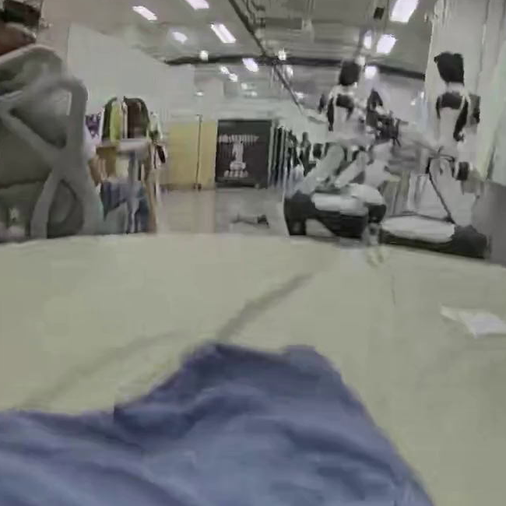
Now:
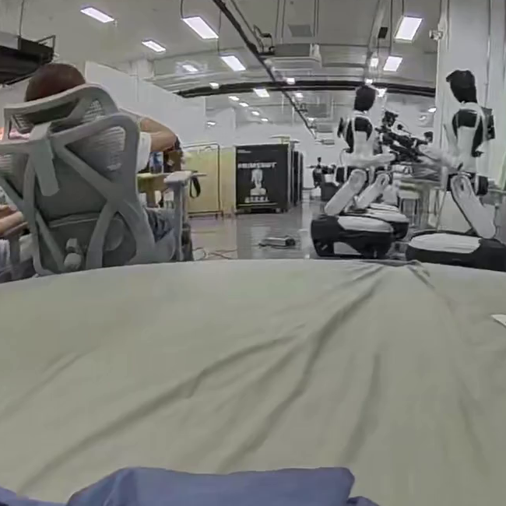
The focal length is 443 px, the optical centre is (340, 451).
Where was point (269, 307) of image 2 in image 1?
[185, 290]
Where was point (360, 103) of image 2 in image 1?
[344, 80]
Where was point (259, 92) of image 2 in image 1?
[248, 64]
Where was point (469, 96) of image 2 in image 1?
[456, 78]
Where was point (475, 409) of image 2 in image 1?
[387, 433]
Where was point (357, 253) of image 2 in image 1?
[330, 234]
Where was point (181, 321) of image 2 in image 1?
[84, 306]
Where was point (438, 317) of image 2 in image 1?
[376, 309]
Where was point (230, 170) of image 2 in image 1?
[211, 142]
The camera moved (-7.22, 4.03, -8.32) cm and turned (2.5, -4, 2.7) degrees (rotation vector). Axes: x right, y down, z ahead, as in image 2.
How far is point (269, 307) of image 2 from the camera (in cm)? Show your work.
Same point in image 1: (185, 290)
Lens distortion: too large to triangulate
Depth by eye ≈ 67.3 cm
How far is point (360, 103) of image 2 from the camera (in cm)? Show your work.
Same point in image 1: (344, 80)
Lens distortion: too large to triangulate
Depth by eye ≈ 298.7 cm
